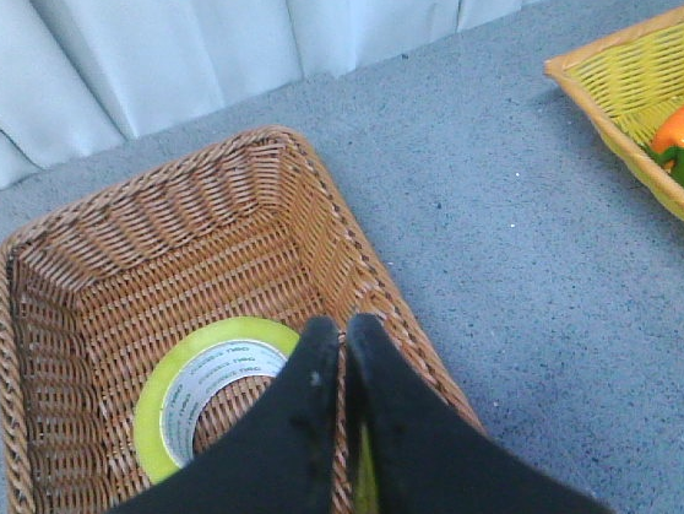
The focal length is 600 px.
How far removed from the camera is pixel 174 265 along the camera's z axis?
466 mm

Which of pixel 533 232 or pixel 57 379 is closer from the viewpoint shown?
pixel 57 379

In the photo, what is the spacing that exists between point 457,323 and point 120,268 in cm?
25.7

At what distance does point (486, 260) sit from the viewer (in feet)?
1.48

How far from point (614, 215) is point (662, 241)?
37 millimetres

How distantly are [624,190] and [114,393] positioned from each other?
40.1 centimetres

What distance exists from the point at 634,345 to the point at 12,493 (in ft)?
1.24

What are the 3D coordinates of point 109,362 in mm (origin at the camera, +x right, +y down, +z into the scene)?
(-162, 73, 428)

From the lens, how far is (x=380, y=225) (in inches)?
18.94

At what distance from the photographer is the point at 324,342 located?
0.10m

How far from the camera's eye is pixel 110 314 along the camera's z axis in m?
0.45

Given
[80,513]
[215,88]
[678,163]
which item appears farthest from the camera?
[215,88]

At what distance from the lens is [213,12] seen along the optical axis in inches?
19.04

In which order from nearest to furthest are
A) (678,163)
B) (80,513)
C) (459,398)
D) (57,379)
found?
(459,398) → (80,513) → (57,379) → (678,163)

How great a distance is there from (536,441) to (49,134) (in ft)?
1.48

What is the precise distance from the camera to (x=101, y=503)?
0.37m

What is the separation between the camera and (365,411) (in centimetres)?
8.1

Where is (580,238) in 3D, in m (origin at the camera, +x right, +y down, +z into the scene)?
(0.176, -0.014, 0.451)

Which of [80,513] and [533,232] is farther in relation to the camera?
[533,232]

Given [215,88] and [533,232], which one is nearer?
[533,232]

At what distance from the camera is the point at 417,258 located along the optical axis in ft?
1.51

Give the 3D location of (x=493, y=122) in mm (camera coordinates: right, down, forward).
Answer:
(133, -119, 527)

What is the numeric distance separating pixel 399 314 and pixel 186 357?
0.13m
